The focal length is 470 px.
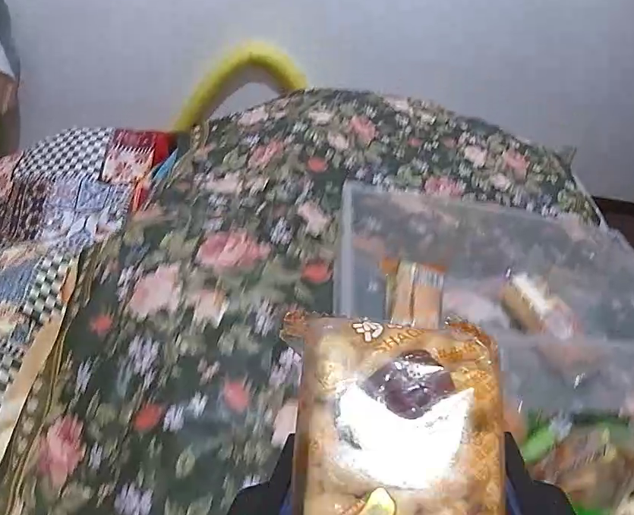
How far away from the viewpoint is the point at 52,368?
0.339m

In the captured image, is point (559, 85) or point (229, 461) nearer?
point (229, 461)

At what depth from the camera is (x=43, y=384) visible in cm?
33.3

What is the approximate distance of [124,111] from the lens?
1.494 meters

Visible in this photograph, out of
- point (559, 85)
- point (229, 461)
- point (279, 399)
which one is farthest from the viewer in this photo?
point (559, 85)

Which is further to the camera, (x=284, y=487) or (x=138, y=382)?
(x=138, y=382)

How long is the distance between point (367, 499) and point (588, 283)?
38.5cm

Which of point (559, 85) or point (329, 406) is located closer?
point (329, 406)

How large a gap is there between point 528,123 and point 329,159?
1366 millimetres

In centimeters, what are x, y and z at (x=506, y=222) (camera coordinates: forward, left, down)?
(35.9, -15.3, -3.2)

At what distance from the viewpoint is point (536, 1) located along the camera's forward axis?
1352 millimetres

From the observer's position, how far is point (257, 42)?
1425 millimetres

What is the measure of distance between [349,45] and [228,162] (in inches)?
40.39

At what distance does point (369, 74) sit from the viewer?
1.524 m

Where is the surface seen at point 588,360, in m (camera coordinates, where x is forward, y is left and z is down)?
(0.242, -0.163, 0.059)

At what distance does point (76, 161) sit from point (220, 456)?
2.814ft

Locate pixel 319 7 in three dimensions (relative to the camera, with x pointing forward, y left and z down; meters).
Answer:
(1.370, 0.027, -0.818)

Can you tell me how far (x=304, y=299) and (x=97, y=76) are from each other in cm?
146.5

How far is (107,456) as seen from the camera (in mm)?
268

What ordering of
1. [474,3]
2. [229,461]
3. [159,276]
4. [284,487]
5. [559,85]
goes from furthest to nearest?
[559,85]
[474,3]
[159,276]
[229,461]
[284,487]

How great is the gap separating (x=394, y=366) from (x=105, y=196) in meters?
0.933

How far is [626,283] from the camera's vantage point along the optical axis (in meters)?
0.331

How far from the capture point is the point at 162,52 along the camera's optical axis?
4.592 feet
